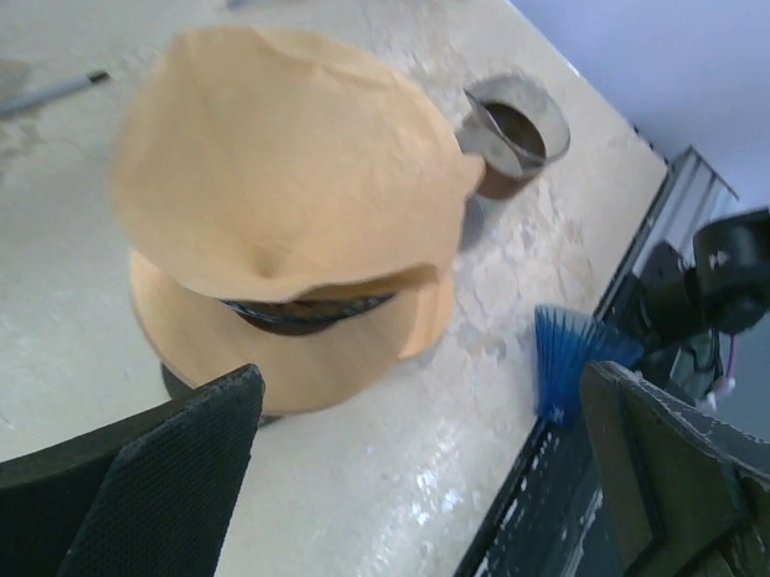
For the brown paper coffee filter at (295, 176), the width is 98 mm.
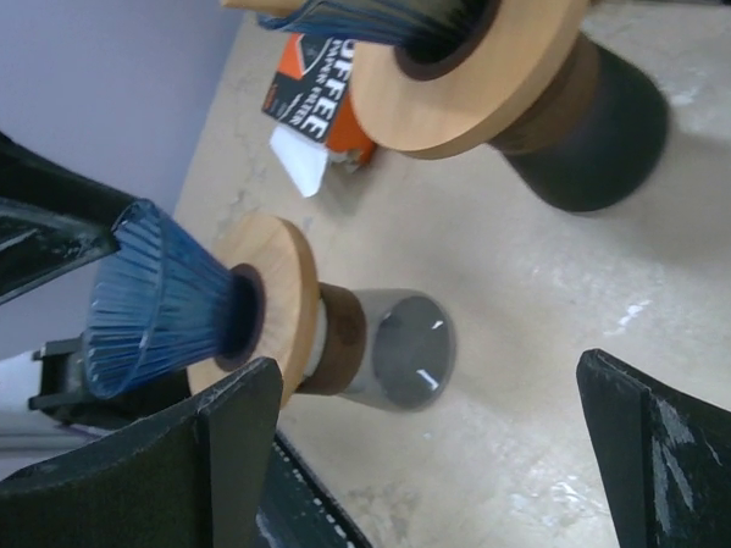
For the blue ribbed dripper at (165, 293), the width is 74 mm.
